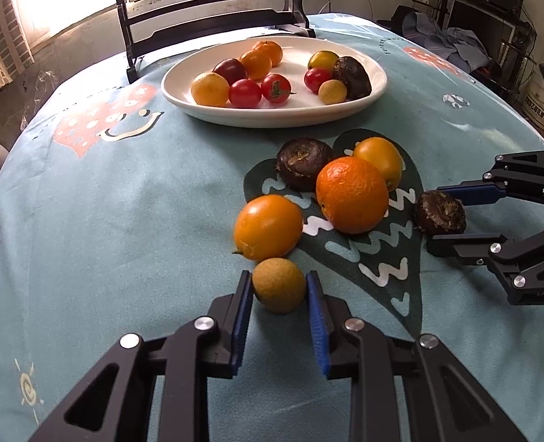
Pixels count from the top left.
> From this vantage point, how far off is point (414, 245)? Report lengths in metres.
I'd estimate 0.145 metres.
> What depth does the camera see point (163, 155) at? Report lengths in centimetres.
Depth: 19.4 centimetres.
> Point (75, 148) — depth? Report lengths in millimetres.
The camera is 203 millimetres from point (75, 148).
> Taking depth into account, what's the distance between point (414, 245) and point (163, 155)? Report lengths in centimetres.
About 20.8 centimetres apart.
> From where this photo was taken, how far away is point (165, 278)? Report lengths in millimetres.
About 135 millimetres from the camera.
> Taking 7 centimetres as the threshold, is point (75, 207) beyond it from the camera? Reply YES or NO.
YES
